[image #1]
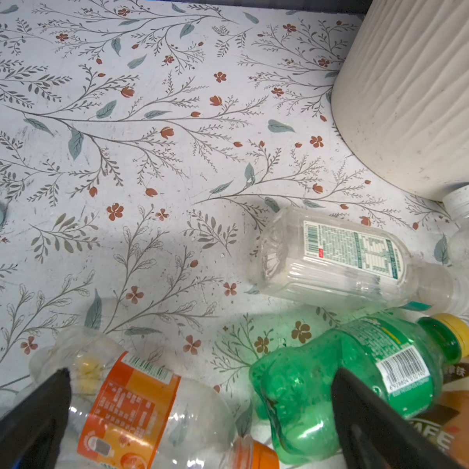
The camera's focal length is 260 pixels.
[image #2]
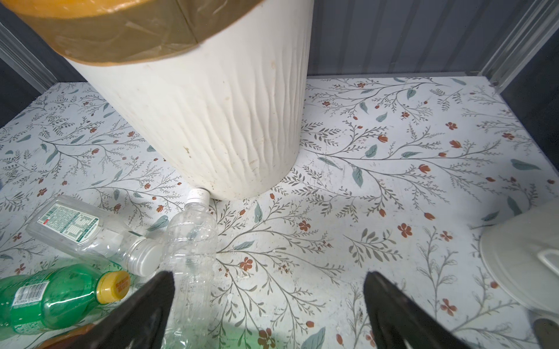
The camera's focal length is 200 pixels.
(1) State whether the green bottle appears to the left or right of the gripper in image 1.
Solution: right
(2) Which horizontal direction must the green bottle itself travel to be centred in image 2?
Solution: right
